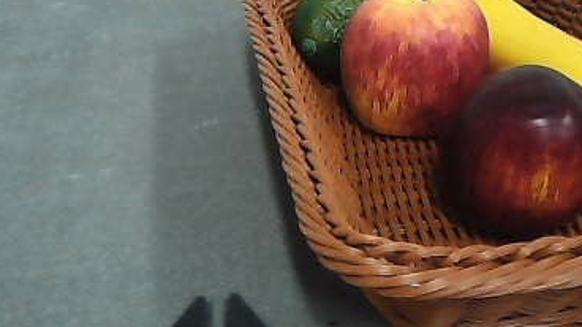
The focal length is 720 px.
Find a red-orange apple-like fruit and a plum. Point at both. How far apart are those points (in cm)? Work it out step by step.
Red-orange apple-like fruit: at (413, 56), depth ≈ 32.2 cm
Plum: at (524, 149), depth ≈ 26.4 cm
Difference in the image plane ≈ 4.8 cm
Depth difference = 32.2 − 26.4 = 5.8 cm
Straight-line distance = √(difference in the image plane² + depth difference²) = √(4.8² + 5.8²) = 7.5 cm
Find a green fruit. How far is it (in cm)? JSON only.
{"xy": [337, 8], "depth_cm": 38.7}
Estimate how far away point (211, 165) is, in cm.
37.3
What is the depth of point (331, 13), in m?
0.39
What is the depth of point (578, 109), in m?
0.27
